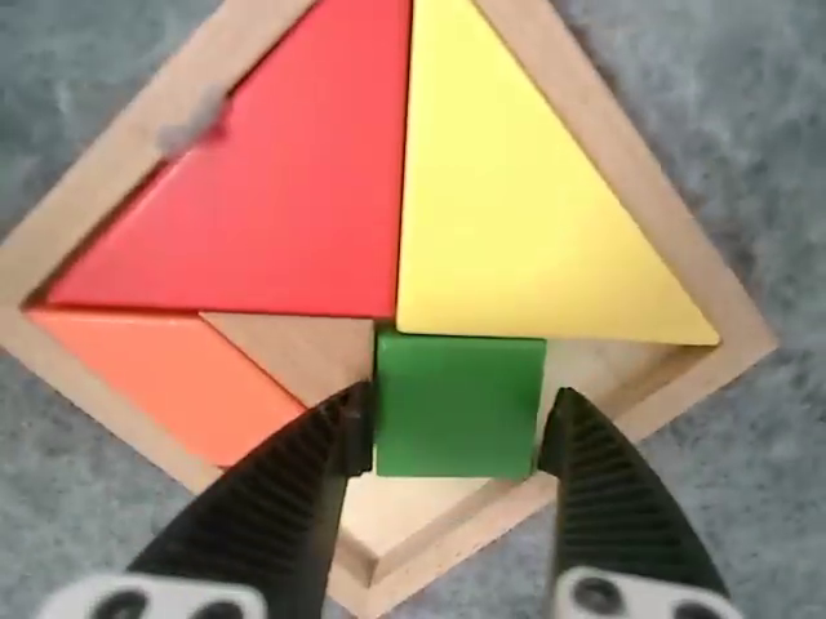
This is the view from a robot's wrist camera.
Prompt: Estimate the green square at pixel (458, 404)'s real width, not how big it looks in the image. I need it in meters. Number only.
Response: 0.03

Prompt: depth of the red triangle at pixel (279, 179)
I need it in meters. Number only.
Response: 0.11

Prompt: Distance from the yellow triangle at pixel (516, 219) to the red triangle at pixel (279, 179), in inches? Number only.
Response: 2

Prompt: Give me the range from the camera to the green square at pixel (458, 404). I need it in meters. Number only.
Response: 0.13

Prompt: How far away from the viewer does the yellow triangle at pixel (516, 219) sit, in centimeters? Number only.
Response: 11

